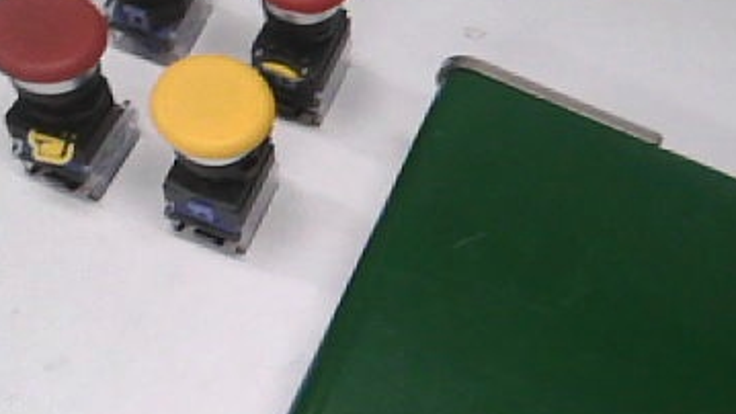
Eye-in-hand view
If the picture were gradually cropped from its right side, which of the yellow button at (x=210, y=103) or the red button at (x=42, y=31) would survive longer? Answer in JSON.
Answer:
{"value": "the red button"}
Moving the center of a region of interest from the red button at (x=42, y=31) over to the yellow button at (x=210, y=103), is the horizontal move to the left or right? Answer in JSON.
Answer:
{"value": "right"}
